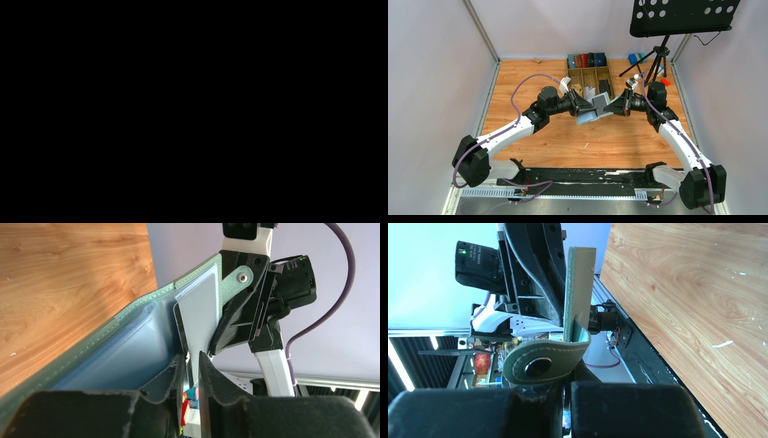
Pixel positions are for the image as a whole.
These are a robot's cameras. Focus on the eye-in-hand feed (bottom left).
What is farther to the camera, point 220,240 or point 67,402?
point 220,240

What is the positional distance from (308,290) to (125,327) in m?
0.273

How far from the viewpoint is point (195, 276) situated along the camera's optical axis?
0.133 m

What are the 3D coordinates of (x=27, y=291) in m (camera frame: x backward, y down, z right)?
(-0.271, -0.058, -0.236)

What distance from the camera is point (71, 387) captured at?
0.240 ft

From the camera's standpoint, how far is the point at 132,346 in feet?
0.313

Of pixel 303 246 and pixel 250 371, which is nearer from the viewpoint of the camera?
pixel 303 246

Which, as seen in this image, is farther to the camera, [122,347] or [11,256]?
[11,256]

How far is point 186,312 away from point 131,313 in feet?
0.151

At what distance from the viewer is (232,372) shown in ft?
2.760

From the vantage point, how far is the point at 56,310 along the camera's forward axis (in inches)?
12.42

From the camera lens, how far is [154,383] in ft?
0.281

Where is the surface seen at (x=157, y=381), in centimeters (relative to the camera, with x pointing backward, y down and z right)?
(-8.7, 2.2, -1.6)

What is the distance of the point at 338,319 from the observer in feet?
2.115

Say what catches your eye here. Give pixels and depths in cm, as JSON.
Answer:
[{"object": "open card holder", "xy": [130, 352], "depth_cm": 9.5}, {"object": "credit card", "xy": [202, 312], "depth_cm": 15.3}]

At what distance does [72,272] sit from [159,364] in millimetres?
323

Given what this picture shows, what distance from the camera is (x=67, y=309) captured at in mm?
335

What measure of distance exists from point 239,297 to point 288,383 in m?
0.309
